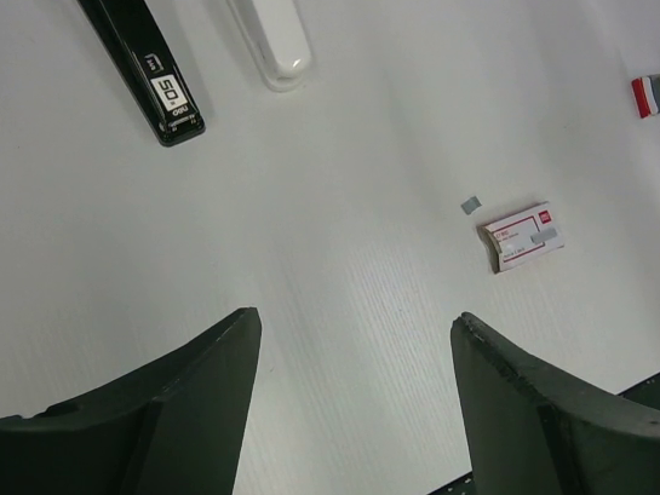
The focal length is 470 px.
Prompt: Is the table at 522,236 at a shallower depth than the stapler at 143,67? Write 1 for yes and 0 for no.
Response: 0

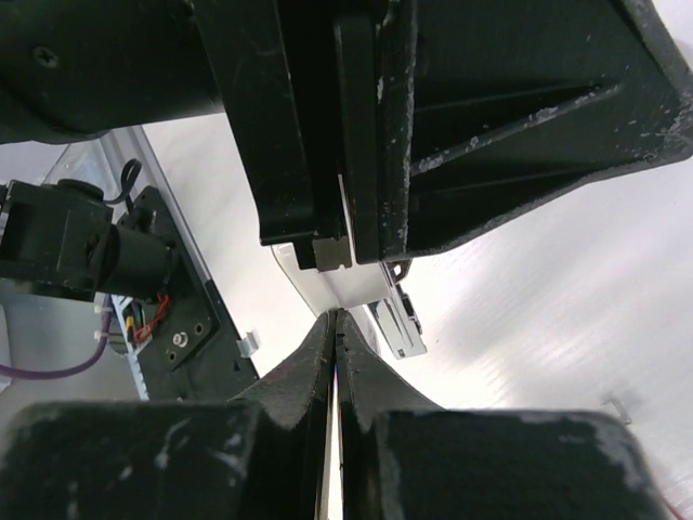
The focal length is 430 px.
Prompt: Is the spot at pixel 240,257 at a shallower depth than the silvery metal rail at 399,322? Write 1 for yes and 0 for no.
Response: 0

